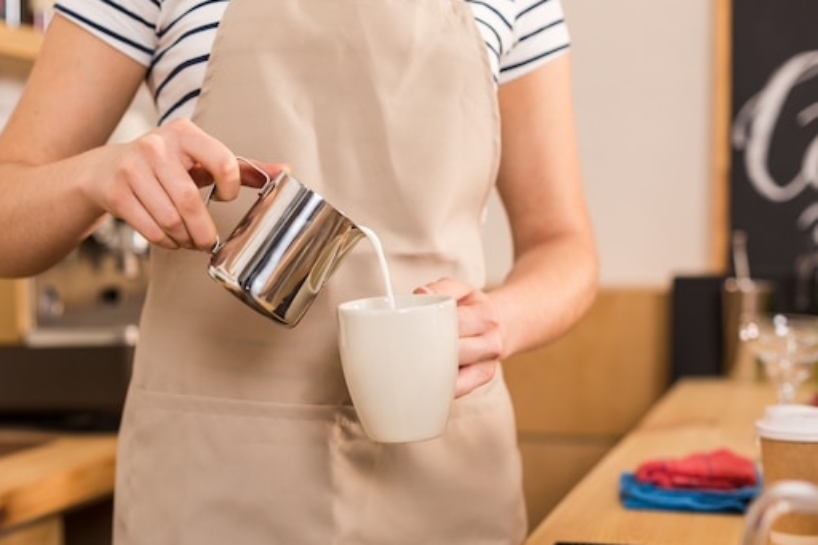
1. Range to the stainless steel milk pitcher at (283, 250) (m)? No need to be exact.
1.45 m.
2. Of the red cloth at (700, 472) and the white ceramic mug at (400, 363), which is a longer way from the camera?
The red cloth.
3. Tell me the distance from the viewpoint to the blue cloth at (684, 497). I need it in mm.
1882 mm.
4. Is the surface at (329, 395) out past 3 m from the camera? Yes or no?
No.
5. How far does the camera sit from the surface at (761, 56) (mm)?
3425 mm.
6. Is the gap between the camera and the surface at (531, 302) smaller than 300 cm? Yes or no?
Yes.
